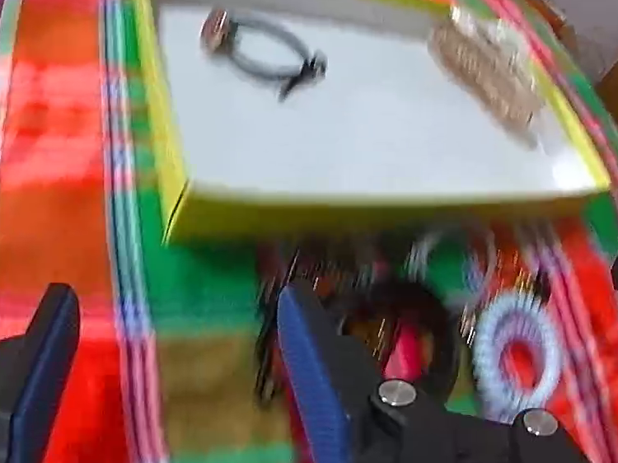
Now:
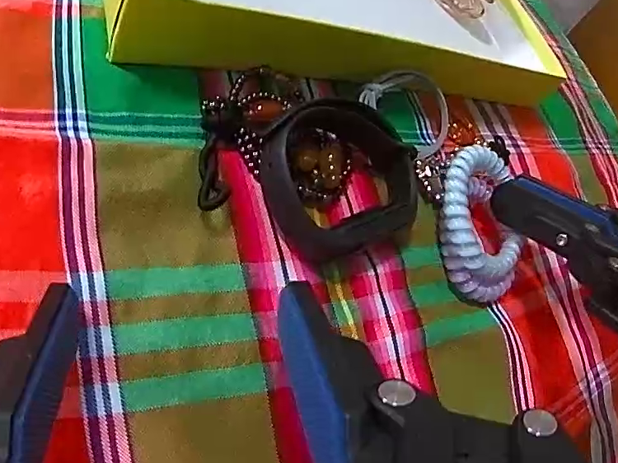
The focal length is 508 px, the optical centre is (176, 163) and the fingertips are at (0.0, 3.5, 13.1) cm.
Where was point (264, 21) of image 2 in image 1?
[319, 211]
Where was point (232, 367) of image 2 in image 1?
out of view
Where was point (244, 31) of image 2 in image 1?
[299, 216]
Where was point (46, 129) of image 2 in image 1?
[109, 327]
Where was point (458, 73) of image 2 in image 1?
[507, 210]
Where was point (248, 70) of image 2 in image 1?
[303, 239]
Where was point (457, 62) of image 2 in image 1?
[507, 206]
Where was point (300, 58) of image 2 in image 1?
[353, 224]
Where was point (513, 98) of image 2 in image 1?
[560, 213]
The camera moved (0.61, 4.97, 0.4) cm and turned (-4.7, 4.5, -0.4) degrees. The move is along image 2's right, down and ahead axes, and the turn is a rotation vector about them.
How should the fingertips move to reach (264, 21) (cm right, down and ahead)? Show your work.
In image 1: (319, 211)
Lens distortion: small
With the camera's turn undone = (319, 211) rotated by (4.7, -4.5, 0.4) degrees = (276, 170)
Disparity in y = 170 - 21 = 149 px
Pixels from centre = 170 - 163 = 7 px
Depth = (focal length * move down - pixels from centre * move ahead) / disparity = (508 * 4.97 - 7 * 0.4) / 149 = (2524.76 - 2.8) / 149 = 2521.96 / 149 = 16.9 cm
Right of the camera ≈ 3.0 cm
Down from the camera ≈ -4.9 cm
Offset = (right, down, depth) - fingertips = (3.0, -4.9, 16.9) - (0.0, 3.5, 13.1) = (3.0, -8.4, 3.8) cm
Between the fingers? no
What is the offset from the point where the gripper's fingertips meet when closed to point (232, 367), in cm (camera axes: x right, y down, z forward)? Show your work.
In image 1: out of view, so can't triangulate
Depth ≈ 13.5 cm
Right of the camera ≈ 1.6 cm
Down from the camera ≈ 5.8 cm
Offset = (right, down, depth) - fingertips = (1.6, 5.8, 13.5) - (0.0, 3.5, 13.1) = (1.6, 2.3, 0.4) cm
Between the fingers? no
